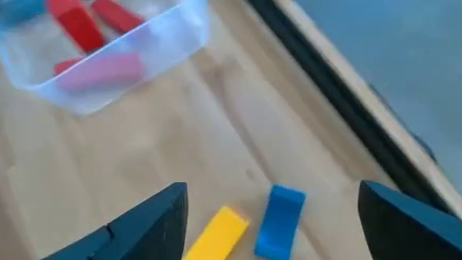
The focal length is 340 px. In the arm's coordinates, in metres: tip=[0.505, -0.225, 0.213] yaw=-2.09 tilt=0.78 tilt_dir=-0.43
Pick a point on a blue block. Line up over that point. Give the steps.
Blue block: pixel (279, 224)
Spot straight below the gripper: (277, 251)
Gap right in the image ≈ 0.002 m
Gap up in the image ≈ 0.024 m
Image right, in the arm's axes = (cos(yaw), sin(yaw)) = (cos(-2.09), sin(-2.09)) = (-0.496, -0.868)
Image up, in the arm's axes = (-sin(yaw), cos(yaw)) = (0.868, -0.496)
Move = gap right · image right + gap up · image up = 0.002 · (-0.496, -0.868) + 0.024 · (0.868, -0.496) = (0.020, -0.014) m
New position = tip + move = (0.505, -0.225) + (0.020, -0.014) = (0.525, -0.239) m
Distance to move = √(0.020² + (-0.014)²) = 0.024 m
Lined up to begin with (within 0.02 m)? 0.024 ≥ 0.02, so no
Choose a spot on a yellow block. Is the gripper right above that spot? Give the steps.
Yellow block: pixel (215, 244)
Spot straight below the gripper: (277, 251)
Gap right in the image ≈ -0.054 m
Gap up in the image ≈ 0.006 m
Image right, in the arm's axes = (cos(yaw), sin(yaw)) = (cos(-2.09), sin(-2.09)) = (-0.496, -0.868)
Image up, in the arm's axes = (-sin(yaw), cos(yaw)) = (0.868, -0.496)
Move = gap right · image right + gap up · image up = -0.054 · (-0.496, -0.868) + 0.006 · (0.868, -0.496) = (0.032, 0.044) m
New position = tip + move = (0.505, -0.225) + (0.032, 0.044) = (0.537, -0.181) m
Distance to move = √(0.032² + 0.044²) = 0.054 m
Lined up (within 0.02 m)? 0.054 ≥ 0.02, so no
